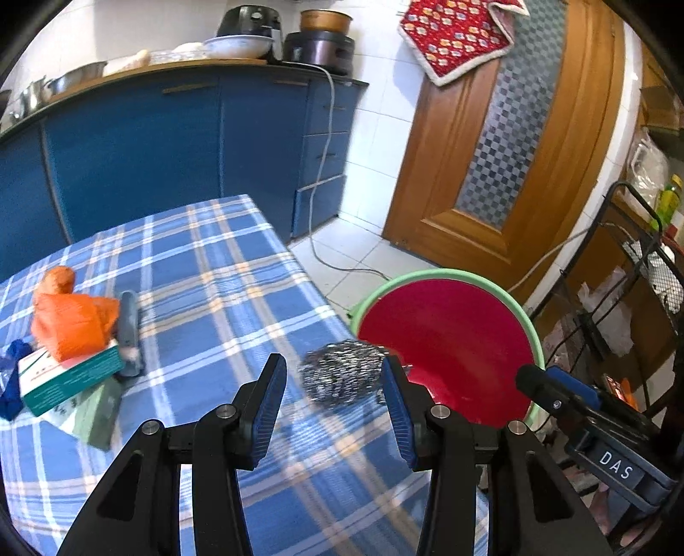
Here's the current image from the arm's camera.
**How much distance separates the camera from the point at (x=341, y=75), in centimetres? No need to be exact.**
About 86 cm.

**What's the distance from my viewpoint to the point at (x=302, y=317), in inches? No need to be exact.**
About 9 in.

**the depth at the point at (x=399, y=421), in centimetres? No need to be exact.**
About 8 cm.

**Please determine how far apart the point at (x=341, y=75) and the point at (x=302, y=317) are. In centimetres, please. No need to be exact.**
About 115 cm.

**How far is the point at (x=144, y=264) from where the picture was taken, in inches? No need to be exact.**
About 9 in.

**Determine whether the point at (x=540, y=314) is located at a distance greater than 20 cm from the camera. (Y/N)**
Y.

